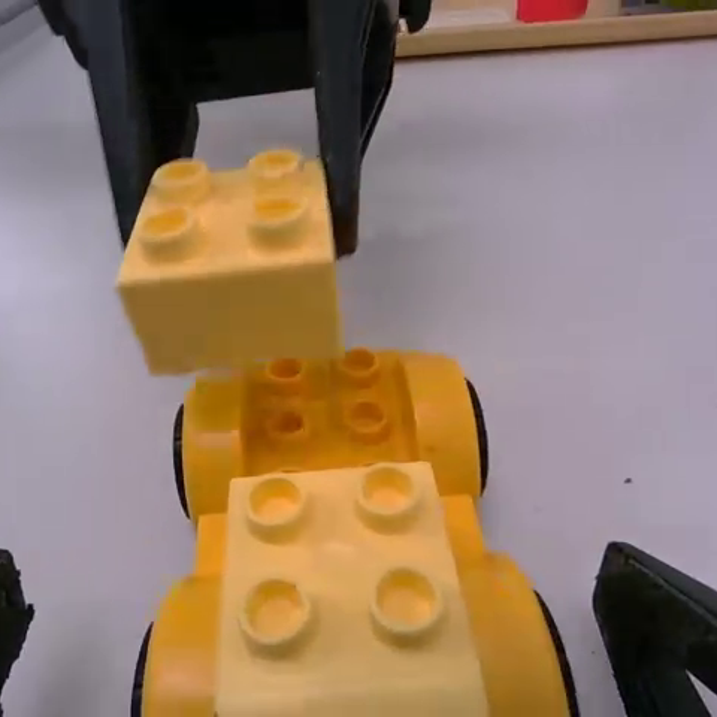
| the four-stud block at x=232, y=284 physical width | 0.03 m |
